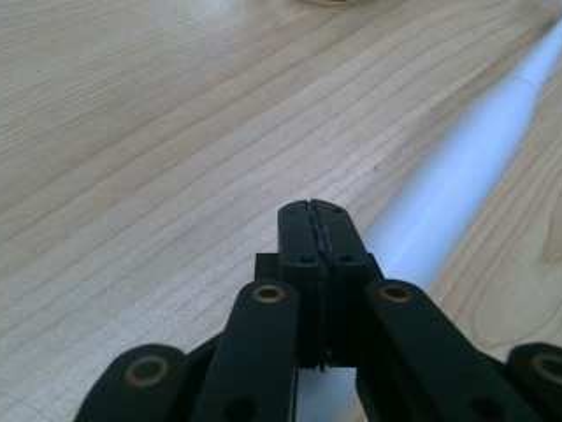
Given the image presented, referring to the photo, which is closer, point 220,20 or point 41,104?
point 41,104

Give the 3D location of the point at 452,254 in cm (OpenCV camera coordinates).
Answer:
(6.1, 1.5, 13.7)

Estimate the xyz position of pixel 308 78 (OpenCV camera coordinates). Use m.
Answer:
(0.011, -0.056, 0.161)

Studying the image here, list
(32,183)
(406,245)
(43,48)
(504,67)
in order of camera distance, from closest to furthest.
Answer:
(406,245) < (32,183) < (43,48) < (504,67)

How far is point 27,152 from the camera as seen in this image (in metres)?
0.134

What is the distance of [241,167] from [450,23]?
0.127 metres

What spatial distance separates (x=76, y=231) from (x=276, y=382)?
0.101 meters

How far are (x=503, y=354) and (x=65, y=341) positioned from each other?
0.138 metres

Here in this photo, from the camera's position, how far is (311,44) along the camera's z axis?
168mm

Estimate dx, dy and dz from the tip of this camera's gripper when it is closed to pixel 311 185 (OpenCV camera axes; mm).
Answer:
(5, -17, 28)

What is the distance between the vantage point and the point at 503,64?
17.6 centimetres

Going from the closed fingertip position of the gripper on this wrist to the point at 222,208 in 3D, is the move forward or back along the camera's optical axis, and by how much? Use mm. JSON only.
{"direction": "forward", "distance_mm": 21}

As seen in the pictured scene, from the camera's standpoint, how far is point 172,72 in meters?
0.154

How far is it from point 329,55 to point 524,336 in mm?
131

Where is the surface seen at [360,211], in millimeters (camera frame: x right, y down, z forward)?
(29, 0, 140)

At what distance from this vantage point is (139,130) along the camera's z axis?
0.143 metres

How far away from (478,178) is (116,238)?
12.9 centimetres

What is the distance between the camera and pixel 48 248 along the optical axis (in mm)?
122

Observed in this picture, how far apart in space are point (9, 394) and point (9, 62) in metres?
0.123

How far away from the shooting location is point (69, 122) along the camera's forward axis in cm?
14.1

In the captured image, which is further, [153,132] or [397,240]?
[153,132]

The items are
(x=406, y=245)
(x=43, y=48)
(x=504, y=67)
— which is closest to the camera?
(x=406, y=245)

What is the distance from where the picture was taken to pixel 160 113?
14.6 centimetres

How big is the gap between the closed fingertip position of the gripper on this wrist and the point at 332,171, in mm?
41

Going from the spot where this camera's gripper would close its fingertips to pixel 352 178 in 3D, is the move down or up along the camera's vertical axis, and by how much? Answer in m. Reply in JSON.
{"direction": "up", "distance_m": 0.020}

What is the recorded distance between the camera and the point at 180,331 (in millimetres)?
118

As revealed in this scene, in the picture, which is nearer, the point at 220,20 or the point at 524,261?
the point at 524,261
